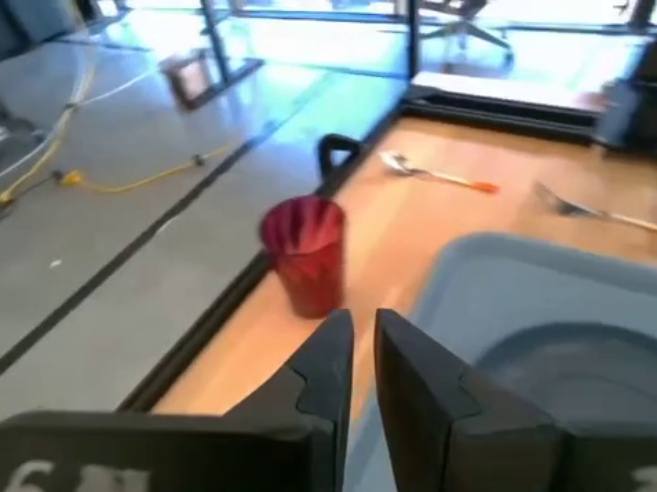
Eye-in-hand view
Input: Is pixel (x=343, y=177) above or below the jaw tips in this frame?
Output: Above
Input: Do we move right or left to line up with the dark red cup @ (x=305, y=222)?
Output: Left
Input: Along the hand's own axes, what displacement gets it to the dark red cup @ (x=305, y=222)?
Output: 2.7 centimeters left; 8.0 centimeters down; 37.3 centimeters forward
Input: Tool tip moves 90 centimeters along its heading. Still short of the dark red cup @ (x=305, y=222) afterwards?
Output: No
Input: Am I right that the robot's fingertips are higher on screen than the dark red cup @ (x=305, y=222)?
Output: No
